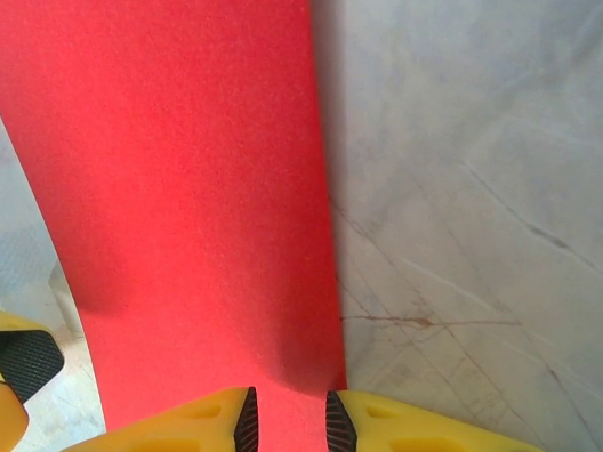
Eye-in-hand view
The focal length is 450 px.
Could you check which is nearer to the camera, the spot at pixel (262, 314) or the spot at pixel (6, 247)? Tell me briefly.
The spot at pixel (262, 314) is closer to the camera.

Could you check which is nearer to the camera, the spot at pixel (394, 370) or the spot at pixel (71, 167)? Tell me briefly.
The spot at pixel (394, 370) is closer to the camera.

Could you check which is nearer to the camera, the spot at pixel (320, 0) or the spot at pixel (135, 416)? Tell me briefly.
The spot at pixel (320, 0) is closer to the camera.

